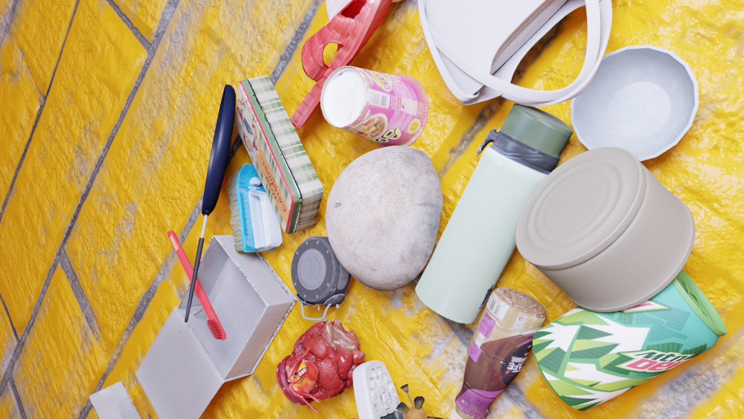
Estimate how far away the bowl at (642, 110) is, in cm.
49.8
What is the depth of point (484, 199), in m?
0.523
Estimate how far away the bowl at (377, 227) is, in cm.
62.6
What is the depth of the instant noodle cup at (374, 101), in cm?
64.2
